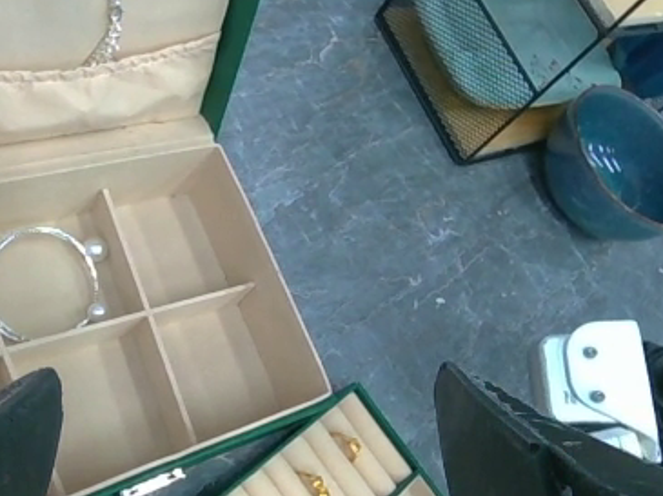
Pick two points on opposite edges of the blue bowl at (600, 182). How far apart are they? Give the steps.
Physical span: about 13.3 cm
Edges: (579, 96), (649, 236)
Apparent span = sqrt((649 - 579)^2 + (236 - 96)^2) = 157 px
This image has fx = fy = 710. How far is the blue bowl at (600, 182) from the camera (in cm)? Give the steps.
Depth = focal length * physical span / apparent span = 710 * 13.3 / 157 = 60.1 cm
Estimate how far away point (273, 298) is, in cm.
41.6
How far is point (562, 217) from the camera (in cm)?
62.5
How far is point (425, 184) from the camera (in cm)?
57.3
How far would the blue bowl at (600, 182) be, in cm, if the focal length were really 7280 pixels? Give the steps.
Depth = focal length * physical span / apparent span = 7280 * 13.3 / 157 = 616.7 cm
